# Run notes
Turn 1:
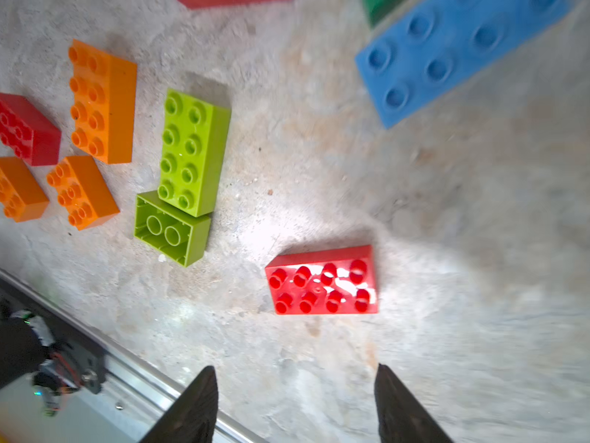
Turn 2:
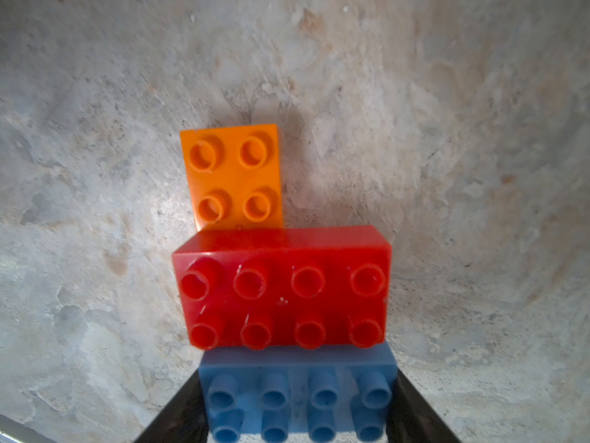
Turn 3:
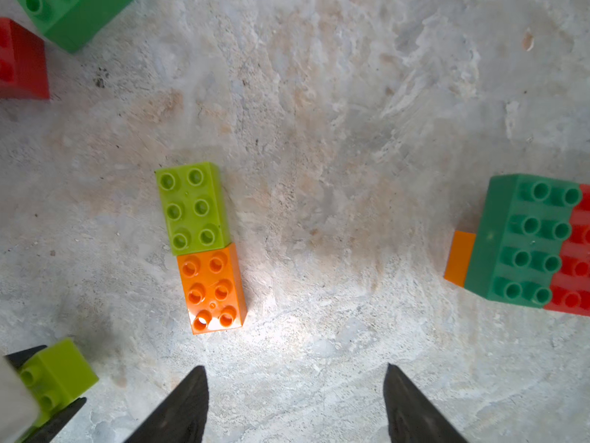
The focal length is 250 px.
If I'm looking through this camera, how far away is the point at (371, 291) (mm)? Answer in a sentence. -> The range from the camera to the point at (371, 291) is 172 millimeters.
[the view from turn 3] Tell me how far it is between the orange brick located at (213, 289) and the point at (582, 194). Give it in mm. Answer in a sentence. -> Measured point to point, the orange brick located at (213, 289) and the point at (582, 194) are 201 millimeters apart.
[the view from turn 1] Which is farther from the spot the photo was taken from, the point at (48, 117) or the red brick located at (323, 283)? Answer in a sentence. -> Measured from the camera, the farther of the point at (48, 117) and the red brick located at (323, 283) is the point at (48, 117).
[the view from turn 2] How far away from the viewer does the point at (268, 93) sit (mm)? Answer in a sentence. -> Relative to the camera, the point at (268, 93) sits at a depth of 96 millimeters.
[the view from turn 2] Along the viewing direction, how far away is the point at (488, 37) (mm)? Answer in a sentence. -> Measured from the camera, the point at (488, 37) is 89 millimeters away.
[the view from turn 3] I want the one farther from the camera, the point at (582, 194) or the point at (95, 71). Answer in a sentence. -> Between the point at (582, 194) and the point at (95, 71), the object deeper in the scene is the point at (95, 71).
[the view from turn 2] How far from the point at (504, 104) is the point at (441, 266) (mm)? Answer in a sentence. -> A straight line from the point at (441, 266) to the point at (504, 104) would be 63 millimeters long.
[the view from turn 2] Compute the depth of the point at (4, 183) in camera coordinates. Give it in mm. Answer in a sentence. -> Looking through the camera, the point at (4, 183) is about 109 millimeters away.
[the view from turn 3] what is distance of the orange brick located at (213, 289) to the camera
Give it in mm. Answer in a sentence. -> The range from the camera to the orange brick located at (213, 289) is 147 millimeters.
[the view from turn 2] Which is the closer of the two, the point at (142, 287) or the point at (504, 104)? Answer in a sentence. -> Of the point at (142, 287) and the point at (504, 104), the lower depth value goes to the point at (504, 104).
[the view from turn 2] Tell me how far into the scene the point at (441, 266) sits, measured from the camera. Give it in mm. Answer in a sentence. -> From the lens, the point at (441, 266) is about 111 millimeters away.
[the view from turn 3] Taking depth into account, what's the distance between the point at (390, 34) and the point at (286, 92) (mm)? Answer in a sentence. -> The point at (286, 92) lies at a distance from the point at (390, 34) of about 73 millimeters.
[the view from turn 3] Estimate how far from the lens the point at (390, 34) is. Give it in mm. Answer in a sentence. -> The point at (390, 34) appears at a camera distance of 160 millimeters.
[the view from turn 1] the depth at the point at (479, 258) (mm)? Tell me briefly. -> The point at (479, 258) is at a depth of 135 millimeters.
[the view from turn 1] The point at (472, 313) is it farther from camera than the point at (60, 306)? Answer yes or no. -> no
